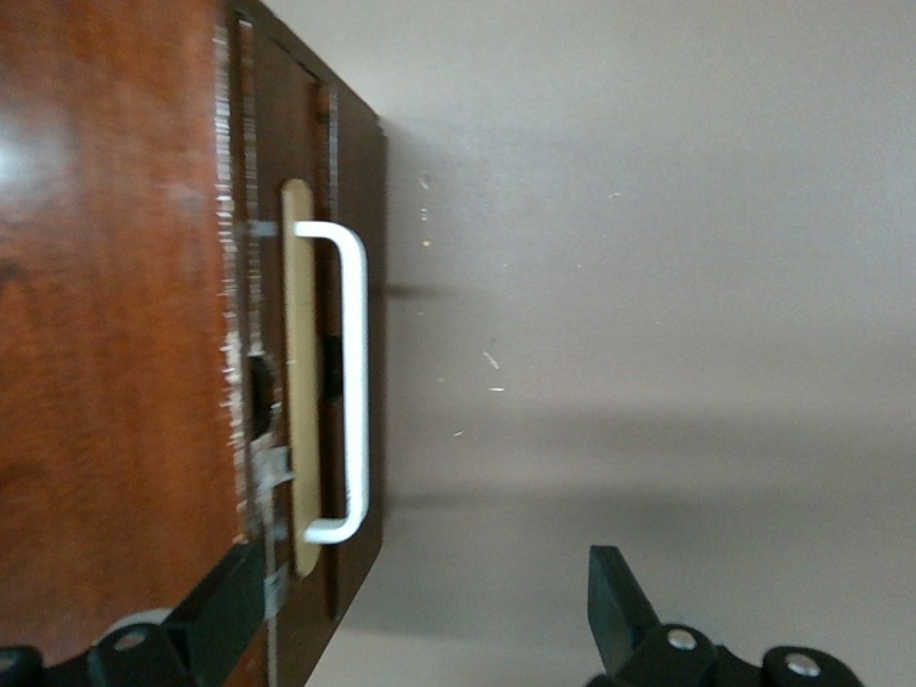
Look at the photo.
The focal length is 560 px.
TCP lateral offset to the handle:
Left 0.06 metres.
lens-to-handle distance:
0.29 metres.
